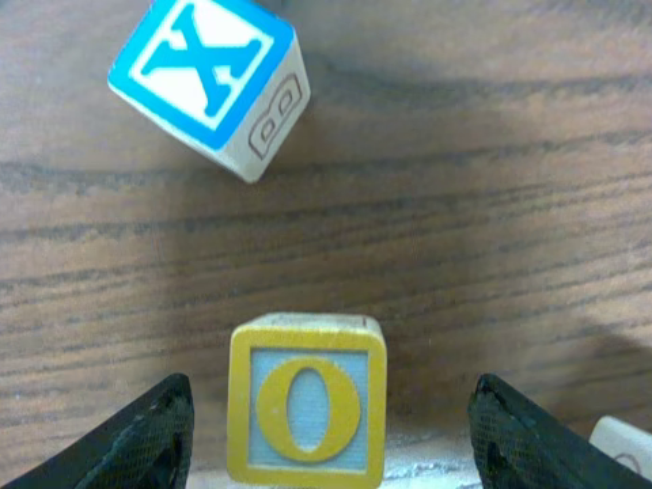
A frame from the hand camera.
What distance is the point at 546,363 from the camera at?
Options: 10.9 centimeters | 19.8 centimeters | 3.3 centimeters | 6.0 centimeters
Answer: 10.9 centimeters
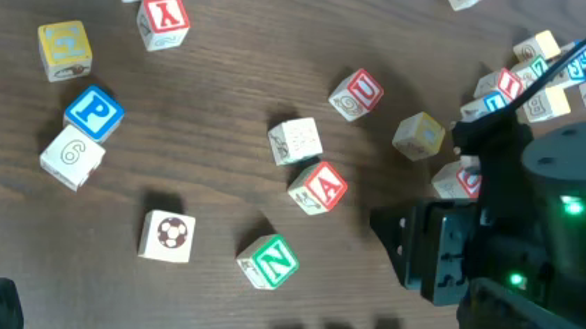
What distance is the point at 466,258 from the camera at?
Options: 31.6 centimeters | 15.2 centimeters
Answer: 31.6 centimeters
